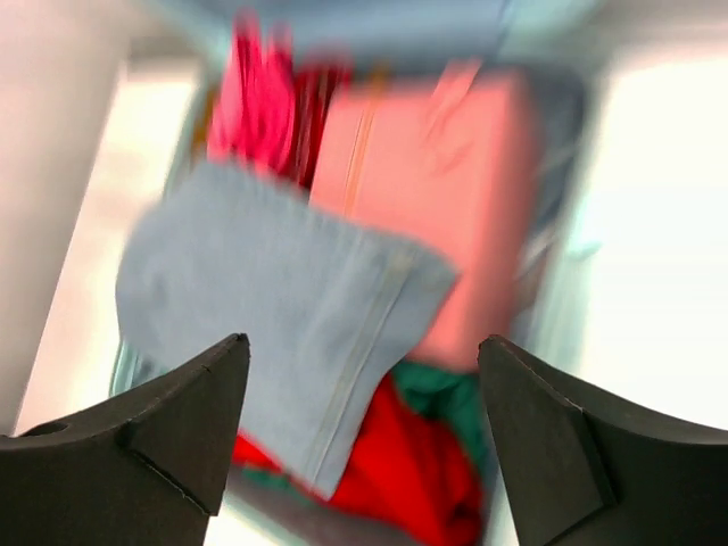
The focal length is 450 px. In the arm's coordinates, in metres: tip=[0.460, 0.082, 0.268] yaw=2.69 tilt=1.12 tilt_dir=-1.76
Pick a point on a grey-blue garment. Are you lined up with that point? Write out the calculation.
Grey-blue garment: pixel (332, 298)
Going straight down, the gripper lands at: (522, 356)
Error right in the image ~ -0.080 m
Error up in the image ~ 0.035 m
Image right, in the arm's axes = (cos(yaw), sin(yaw)) = (cos(2.69), sin(2.69)) = (-0.900, 0.436)
Image up, in the arm's axes = (-sin(yaw), cos(yaw)) = (-0.436, -0.900)
Move = error right * image right + error up * image up = -0.080 * (-0.900, 0.436) + 0.035 * (-0.436, -0.900) = (0.057, -0.066) m
New position = tip + move = (0.460, 0.082) + (0.057, -0.066) = (0.517, 0.016) m
Distance to move = sqrt(0.057**2 + (-0.066)**2) = 0.087 m
Lined up (within 0.02 m)? 0.087 >= 0.02, so no
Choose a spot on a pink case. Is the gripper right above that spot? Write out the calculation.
Pink case: pixel (425, 164)
Going straight down, the gripper lands at: (522, 356)
Error right in the image ~ -0.026 m
Error up in the image ~ 0.124 m
Image right, in the arm's axes = (cos(yaw), sin(yaw)) = (cos(2.69), sin(2.69)) = (-0.900, 0.436)
Image up, in the arm's axes = (-sin(yaw), cos(yaw)) = (-0.436, -0.900)
Move = error right * image right + error up * image up = -0.026 * (-0.900, 0.436) + 0.124 * (-0.436, -0.900) = (-0.031, -0.123) m
New position = tip + move = (0.460, 0.082) + (-0.031, -0.123) = (0.429, -0.041) m
Distance to move = sqrt((-0.031)**2 + (-0.123)**2) = 0.127 m
Lined up (within 0.02 m)? 0.127 >= 0.02, so no
